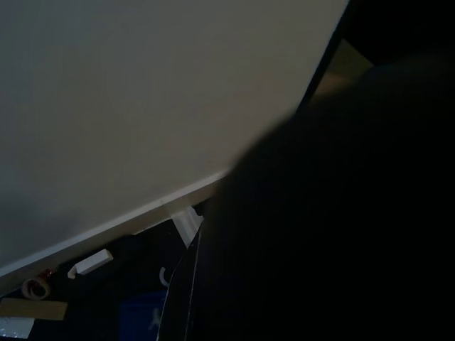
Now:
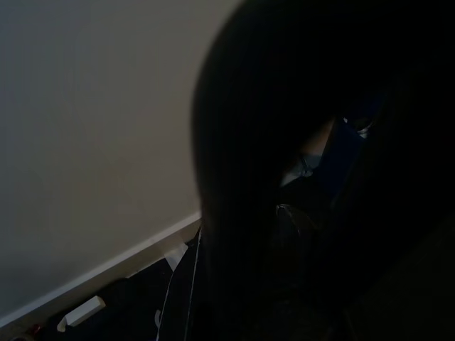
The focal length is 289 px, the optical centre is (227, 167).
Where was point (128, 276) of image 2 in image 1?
[135, 233]
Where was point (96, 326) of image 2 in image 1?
[103, 277]
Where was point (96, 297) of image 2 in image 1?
[105, 250]
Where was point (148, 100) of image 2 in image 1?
[167, 57]
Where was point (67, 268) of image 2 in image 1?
[77, 221]
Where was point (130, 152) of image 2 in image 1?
[144, 111]
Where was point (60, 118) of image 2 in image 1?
[75, 70]
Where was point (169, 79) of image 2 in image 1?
[190, 36]
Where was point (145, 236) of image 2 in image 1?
[154, 196]
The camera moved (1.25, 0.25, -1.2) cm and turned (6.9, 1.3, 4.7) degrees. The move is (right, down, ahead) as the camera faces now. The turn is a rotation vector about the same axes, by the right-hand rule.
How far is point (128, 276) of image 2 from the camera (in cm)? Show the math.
Same point in image 1: (135, 233)
Lens distortion: small
Without the rotation = (135, 233) rotated by (-6.9, -1.3, -4.7) degrees = (132, 280)
Parallax in x = 132 - 128 = 4 px, too small to triangulate
Depth by eye: about 64.6 cm
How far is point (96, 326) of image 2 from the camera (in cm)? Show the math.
Same point in image 1: (103, 277)
Lens distortion: small
Without the rotation = (103, 277) rotated by (-6.9, -1.3, -4.7) degrees = (99, 331)
Parallax in y = 331 - 326 = 5 px, too small to triangulate
Depth by eye: about 57.5 cm
